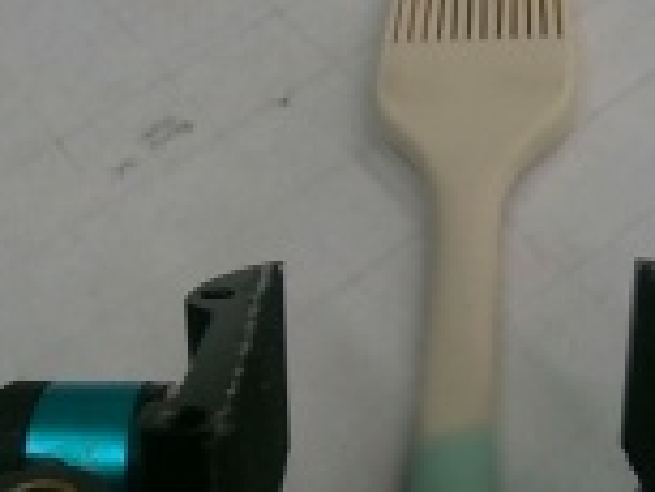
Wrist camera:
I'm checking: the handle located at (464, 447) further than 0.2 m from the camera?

No.

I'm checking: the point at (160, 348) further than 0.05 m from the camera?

Yes.

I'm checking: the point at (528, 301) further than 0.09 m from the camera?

Yes.

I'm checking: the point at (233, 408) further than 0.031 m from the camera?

Yes.

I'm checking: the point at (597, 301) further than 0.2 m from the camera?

No.

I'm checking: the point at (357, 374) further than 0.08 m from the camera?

Yes.

